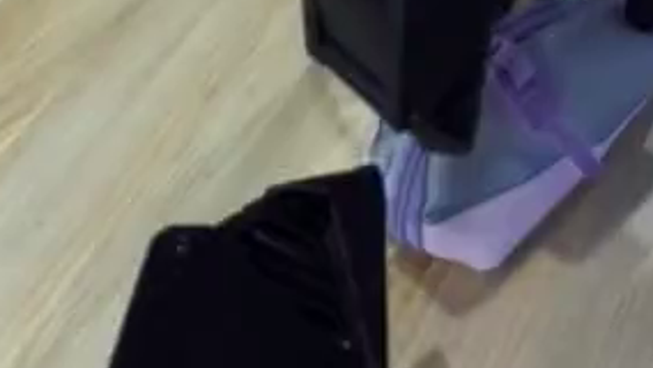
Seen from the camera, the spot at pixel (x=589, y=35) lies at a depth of 11in.
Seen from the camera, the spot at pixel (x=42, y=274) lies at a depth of 15in.
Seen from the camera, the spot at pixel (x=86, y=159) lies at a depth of 16in.
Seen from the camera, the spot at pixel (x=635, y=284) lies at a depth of 12in.
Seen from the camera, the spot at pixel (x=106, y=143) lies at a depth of 16in.
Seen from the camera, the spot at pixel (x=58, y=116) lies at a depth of 17in.
